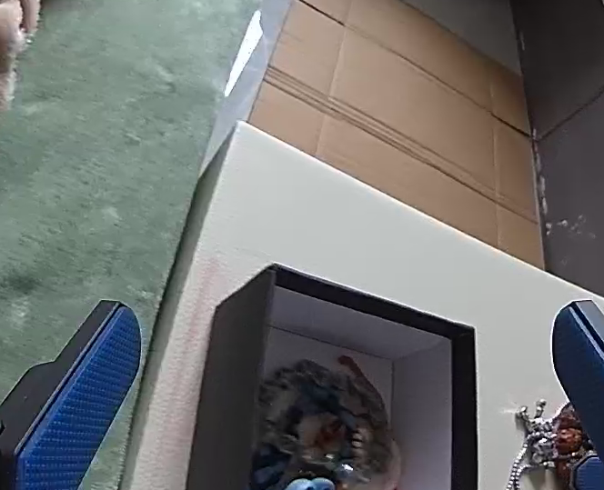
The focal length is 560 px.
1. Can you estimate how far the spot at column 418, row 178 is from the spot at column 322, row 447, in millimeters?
869 millimeters
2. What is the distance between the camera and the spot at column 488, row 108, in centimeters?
127.3 centimeters
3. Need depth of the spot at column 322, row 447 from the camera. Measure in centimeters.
23.4 centimeters
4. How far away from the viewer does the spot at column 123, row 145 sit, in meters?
0.265 meters
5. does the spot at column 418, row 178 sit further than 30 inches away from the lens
yes
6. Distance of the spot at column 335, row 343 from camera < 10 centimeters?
no
